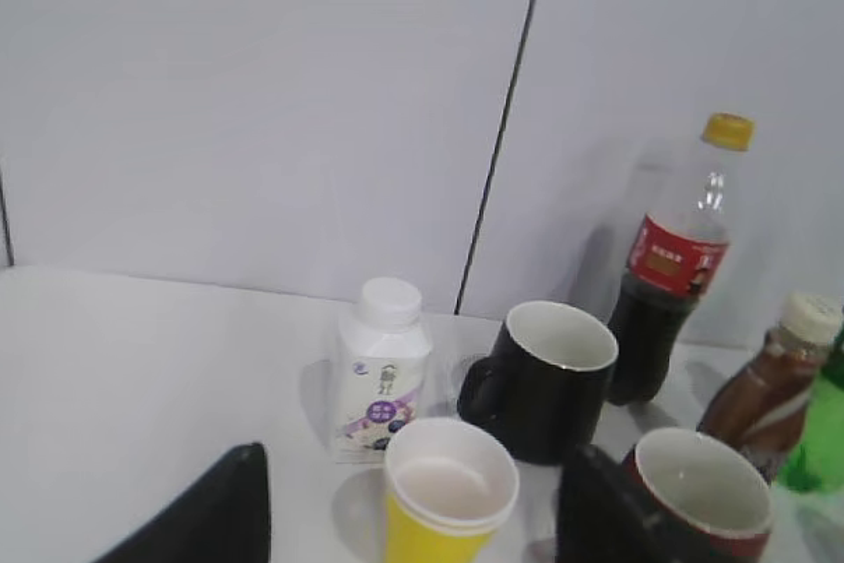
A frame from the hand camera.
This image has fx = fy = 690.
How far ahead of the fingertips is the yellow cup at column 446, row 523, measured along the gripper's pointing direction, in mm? 174 millimetres
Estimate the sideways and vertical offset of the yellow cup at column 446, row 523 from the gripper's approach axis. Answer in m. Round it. Right 0.02 metres / down 0.14 metres
